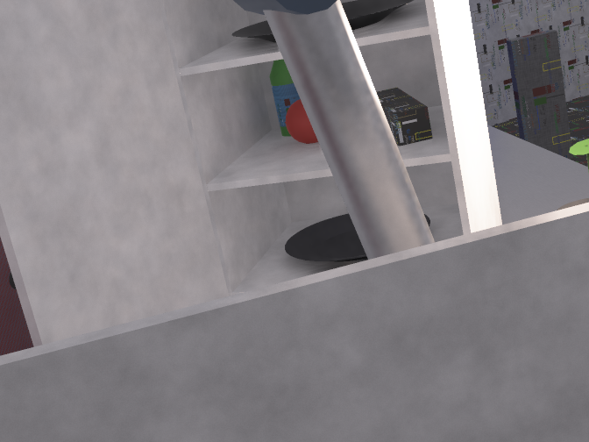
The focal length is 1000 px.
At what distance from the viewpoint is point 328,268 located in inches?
52.91

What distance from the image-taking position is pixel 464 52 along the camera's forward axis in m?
1.317

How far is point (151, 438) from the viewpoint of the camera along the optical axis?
776 millimetres

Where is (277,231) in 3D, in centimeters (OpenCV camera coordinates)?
(-2.6, 1.7, 152.1)

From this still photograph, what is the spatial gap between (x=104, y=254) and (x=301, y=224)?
1.604 ft

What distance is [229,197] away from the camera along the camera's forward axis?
4.445 feet

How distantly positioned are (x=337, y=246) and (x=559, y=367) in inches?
24.02

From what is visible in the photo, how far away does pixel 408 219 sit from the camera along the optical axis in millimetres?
962

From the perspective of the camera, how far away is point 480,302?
0.800 meters

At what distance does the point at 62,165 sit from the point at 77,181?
0.028 meters

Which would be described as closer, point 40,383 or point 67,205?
point 40,383

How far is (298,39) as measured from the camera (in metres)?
0.892

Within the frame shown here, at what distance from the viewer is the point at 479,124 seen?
1.379m

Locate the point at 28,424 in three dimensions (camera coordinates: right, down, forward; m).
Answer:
(-0.202, 0.154, 0.755)

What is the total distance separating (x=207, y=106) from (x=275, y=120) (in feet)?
0.780

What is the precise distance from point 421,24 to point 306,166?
232 millimetres

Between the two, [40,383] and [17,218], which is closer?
[40,383]

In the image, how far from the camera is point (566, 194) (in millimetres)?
1959

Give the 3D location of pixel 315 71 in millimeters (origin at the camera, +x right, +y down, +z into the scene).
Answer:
(19, -135, 903)

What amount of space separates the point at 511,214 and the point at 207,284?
82.0cm
